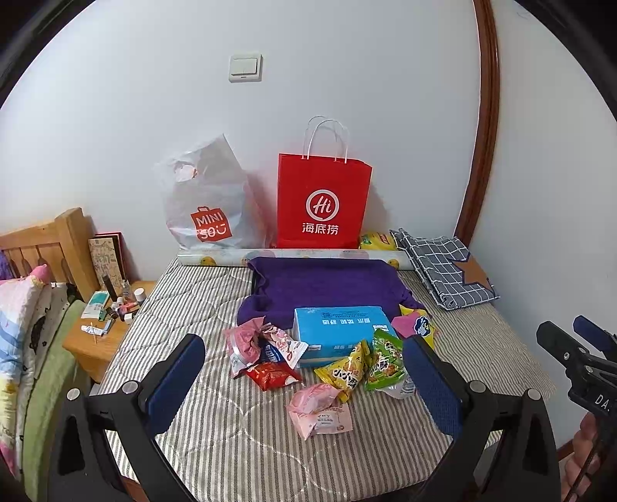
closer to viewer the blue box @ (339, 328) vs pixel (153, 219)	blue box @ (339, 328)
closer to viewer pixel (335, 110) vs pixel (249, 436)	pixel (249, 436)
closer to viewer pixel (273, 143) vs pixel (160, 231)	pixel (273, 143)
